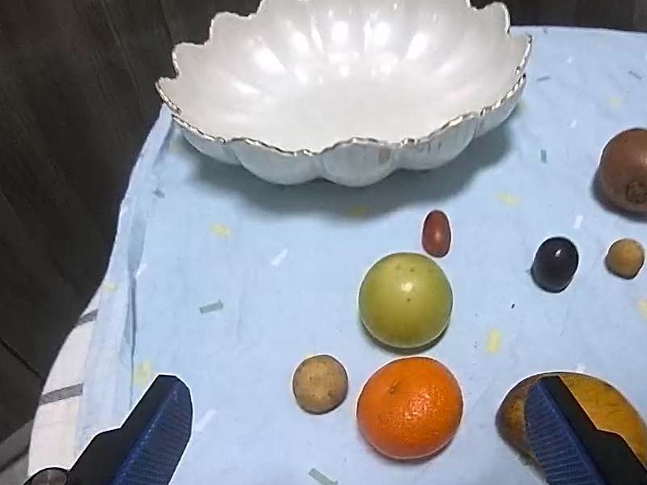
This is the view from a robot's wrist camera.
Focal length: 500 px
[request] Pulling a blind down over this picture from the top, which disappears first: the large orange at <409, 405> or the green fruit at <404, 299>?
[reply] the green fruit
[request] Sliding a ruler held flat across the picture from its top edge downward, which of the green fruit at <404, 299> or the large orange at <409, 405> does the ruler reach first?
[reply] the green fruit
